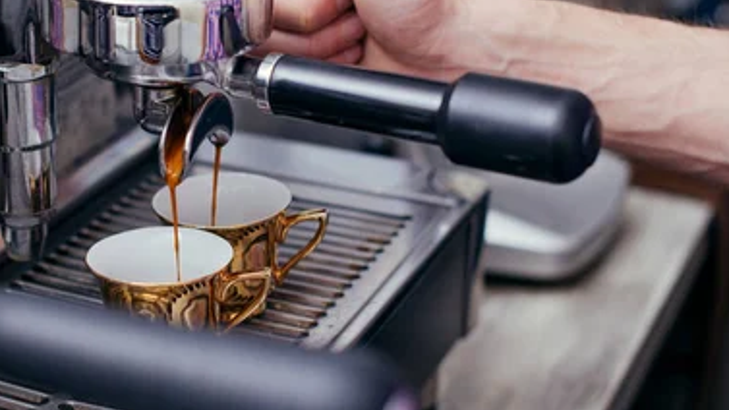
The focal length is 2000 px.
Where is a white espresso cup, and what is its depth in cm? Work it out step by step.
Position in the image: (161, 285)
Edge pixels: (86, 258), (265, 298)
Size in pixels = sqrt((265 - 86)^2 + (298 - 258)^2) = 183 px
Actual size ≈ 7.7 cm
Depth = focal length * actual size / size in pixels = 2000 * 7.7 / 183 = 84.2 cm
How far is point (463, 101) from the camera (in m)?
0.717
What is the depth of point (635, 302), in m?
1.182
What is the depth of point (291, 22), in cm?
98.9
